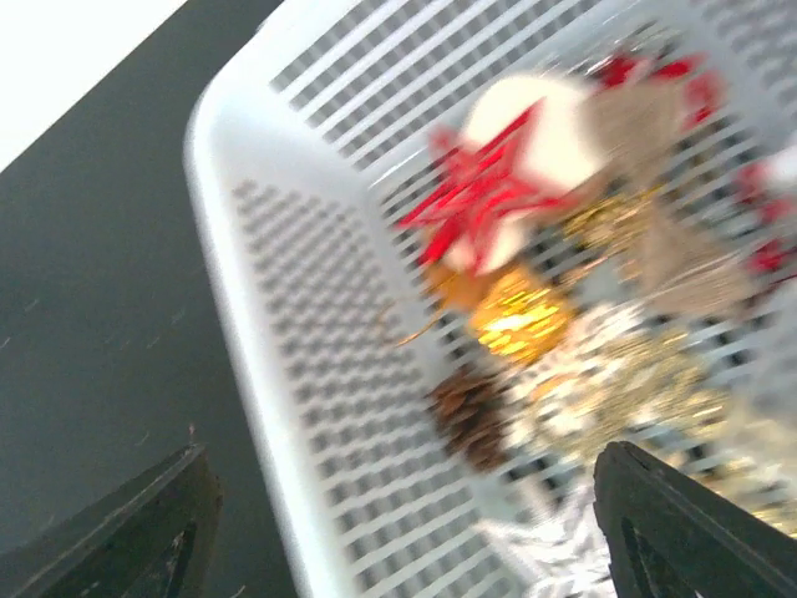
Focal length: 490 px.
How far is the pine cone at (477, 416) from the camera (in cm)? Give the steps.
Real span ≈ 3.4 cm
Edges: (438, 432), (502, 407)
Span in pixels = √((502 − 438)² + (432 − 407)²) = 69 px
Depth = focal length × real span ÷ span in pixels = 490 × 3.4 ÷ 69 = 24.1 cm
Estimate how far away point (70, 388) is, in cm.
42.2
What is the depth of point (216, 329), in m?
0.351
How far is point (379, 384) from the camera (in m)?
0.233
